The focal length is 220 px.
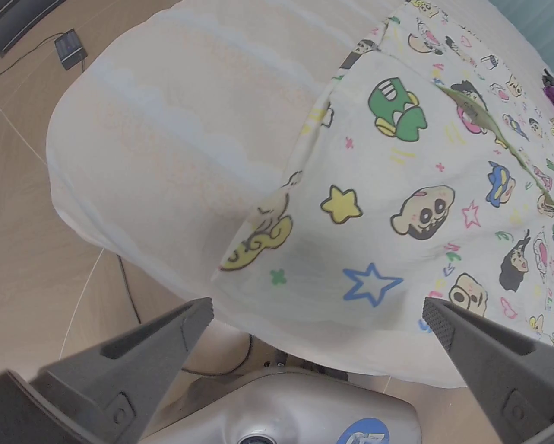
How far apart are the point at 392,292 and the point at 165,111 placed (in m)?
0.159

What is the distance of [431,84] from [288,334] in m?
0.219

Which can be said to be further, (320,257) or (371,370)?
(371,370)

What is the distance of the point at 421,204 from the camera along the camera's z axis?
113 millimetres

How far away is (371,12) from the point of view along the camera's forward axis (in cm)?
17.2

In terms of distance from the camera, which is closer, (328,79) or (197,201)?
(197,201)

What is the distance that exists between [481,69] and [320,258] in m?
0.373

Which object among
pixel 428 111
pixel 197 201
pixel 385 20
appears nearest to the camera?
pixel 197 201

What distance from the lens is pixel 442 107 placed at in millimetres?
132

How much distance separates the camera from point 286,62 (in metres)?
0.130

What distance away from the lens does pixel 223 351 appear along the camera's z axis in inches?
19.02

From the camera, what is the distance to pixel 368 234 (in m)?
0.112

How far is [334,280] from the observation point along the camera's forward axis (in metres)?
0.109

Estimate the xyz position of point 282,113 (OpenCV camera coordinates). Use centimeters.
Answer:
(0.2, -6.2, 12.0)

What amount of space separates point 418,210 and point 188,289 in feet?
0.452

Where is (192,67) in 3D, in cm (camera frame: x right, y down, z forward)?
(-5.6, -9.3, 11.8)

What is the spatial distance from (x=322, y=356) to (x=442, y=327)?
0.258 feet

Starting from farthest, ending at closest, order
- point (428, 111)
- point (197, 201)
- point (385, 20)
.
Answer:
point (385, 20) → point (428, 111) → point (197, 201)

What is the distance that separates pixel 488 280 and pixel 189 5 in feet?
1.056

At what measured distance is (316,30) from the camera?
0.146m

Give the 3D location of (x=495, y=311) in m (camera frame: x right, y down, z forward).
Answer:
(0.155, 0.073, 0.112)

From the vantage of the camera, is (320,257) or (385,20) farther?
(385,20)

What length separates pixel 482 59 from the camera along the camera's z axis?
202 mm
